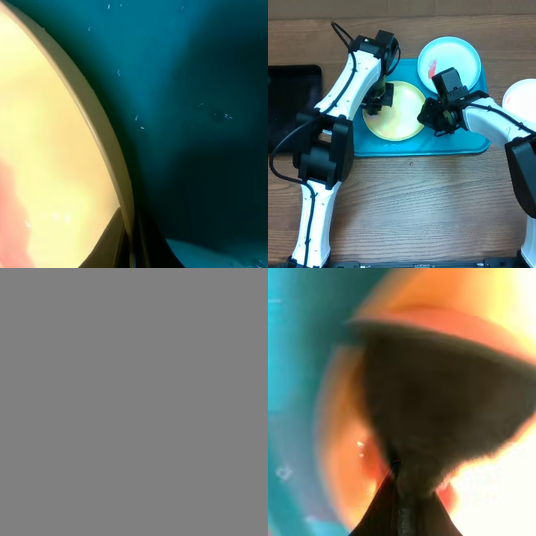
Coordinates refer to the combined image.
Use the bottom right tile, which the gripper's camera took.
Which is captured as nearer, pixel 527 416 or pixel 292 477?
pixel 527 416

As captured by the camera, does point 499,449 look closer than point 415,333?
No

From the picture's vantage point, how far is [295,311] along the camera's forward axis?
92mm

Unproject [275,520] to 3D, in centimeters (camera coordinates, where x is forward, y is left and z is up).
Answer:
(13.9, 7.3, -6.8)

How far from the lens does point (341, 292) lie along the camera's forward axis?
3.37 inches

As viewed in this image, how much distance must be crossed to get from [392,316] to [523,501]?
0.111 m

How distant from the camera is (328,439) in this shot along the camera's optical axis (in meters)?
0.118

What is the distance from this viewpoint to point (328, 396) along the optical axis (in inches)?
4.20

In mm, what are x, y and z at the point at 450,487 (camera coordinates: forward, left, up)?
(122, -25, -44)

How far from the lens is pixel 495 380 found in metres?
0.091

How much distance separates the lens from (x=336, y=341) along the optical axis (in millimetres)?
94

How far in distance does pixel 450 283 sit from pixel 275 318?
67mm

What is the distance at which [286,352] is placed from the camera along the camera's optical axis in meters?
0.101

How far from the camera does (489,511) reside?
0.418 ft

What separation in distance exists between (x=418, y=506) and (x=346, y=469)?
0.069m

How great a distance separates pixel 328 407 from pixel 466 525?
0.100m

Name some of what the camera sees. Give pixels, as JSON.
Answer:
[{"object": "pink-edged dark sponge", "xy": [450, 395]}]

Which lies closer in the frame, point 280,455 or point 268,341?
point 268,341
